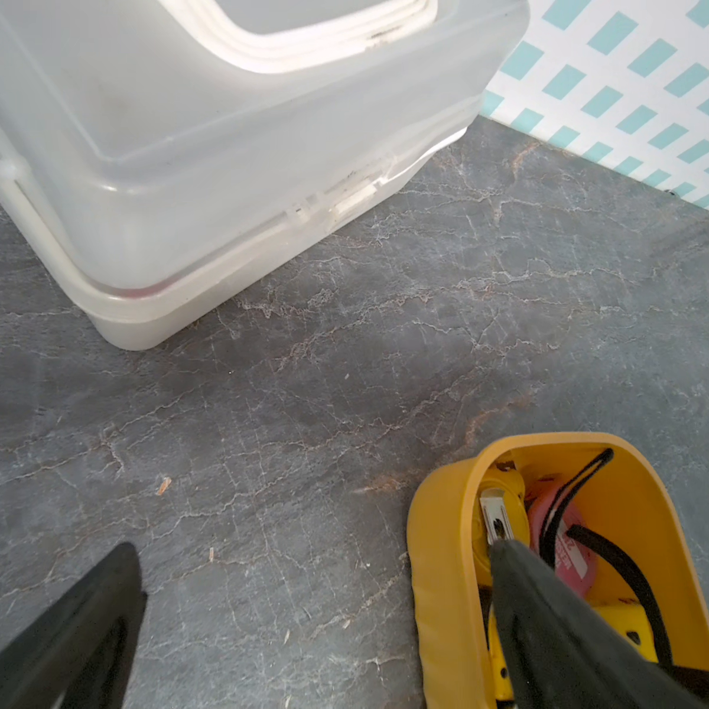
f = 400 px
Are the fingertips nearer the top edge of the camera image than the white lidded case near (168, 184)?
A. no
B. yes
A
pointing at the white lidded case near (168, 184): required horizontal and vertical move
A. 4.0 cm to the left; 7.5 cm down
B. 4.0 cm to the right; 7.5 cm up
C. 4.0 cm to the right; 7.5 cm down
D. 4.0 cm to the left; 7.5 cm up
D
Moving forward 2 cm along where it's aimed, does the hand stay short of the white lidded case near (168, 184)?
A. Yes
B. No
A
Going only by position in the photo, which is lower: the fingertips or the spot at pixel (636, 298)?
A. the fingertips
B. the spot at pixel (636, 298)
A
